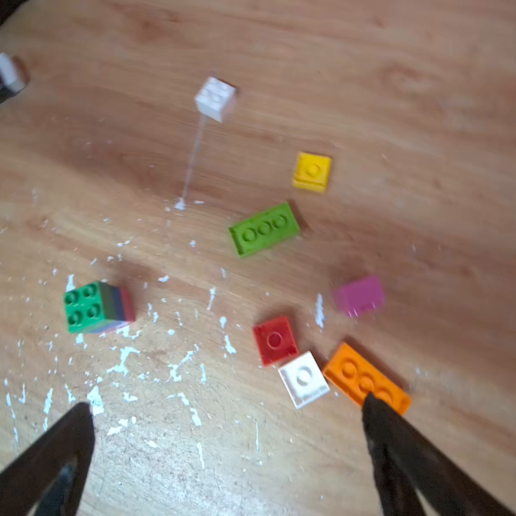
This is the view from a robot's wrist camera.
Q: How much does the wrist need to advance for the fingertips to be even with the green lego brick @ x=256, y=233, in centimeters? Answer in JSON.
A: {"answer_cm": 20.2}
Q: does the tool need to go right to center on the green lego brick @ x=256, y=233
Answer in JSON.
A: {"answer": true}
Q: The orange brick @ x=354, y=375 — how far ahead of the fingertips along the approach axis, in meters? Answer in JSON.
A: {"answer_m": 0.112}
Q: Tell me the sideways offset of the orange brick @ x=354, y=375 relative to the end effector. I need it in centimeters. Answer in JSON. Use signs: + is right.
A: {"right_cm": 10.4}
